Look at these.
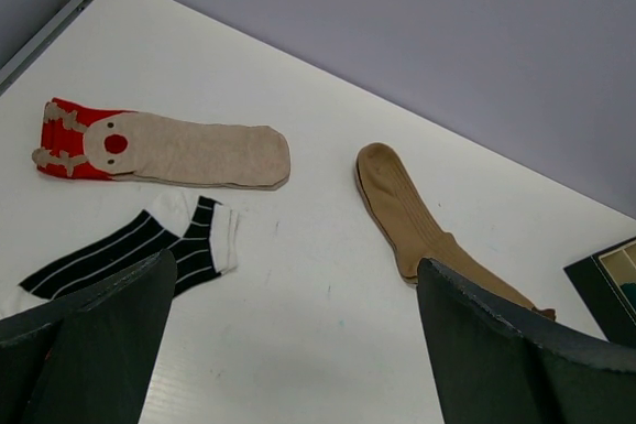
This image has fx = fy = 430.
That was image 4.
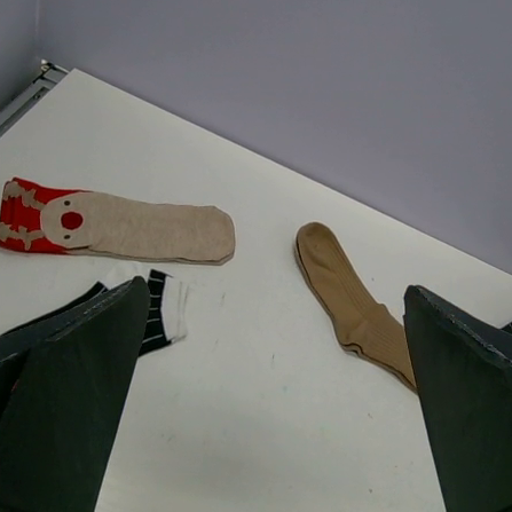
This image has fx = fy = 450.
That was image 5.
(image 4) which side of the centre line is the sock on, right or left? left
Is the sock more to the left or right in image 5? left
